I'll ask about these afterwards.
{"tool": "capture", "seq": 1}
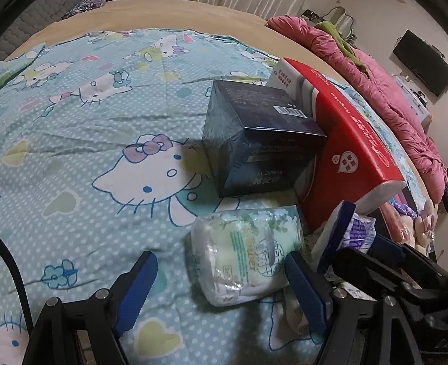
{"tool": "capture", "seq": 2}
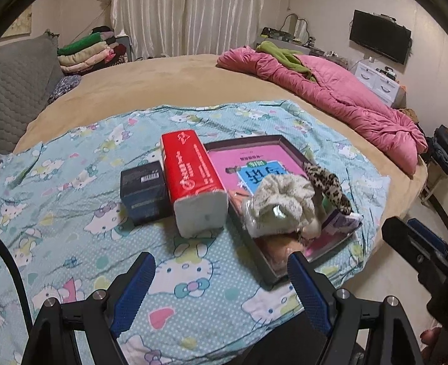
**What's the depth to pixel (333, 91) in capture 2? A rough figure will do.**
77 cm.

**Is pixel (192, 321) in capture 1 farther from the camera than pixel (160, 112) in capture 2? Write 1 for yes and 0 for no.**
0

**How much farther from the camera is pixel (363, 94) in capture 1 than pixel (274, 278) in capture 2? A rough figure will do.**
40 cm.

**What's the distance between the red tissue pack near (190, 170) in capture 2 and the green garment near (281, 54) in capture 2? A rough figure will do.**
109 cm.

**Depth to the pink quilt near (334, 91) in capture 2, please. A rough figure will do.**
77 cm.

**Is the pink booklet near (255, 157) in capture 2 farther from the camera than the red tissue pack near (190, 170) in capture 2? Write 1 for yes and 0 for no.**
1

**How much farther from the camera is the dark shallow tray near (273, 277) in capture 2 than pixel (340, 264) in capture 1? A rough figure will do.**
13 cm.

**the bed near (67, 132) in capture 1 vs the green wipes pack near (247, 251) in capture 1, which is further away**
The bed.

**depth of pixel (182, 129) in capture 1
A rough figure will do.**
18 cm.

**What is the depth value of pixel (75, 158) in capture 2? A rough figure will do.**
40 cm.

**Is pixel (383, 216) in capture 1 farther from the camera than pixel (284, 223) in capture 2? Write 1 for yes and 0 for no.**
0

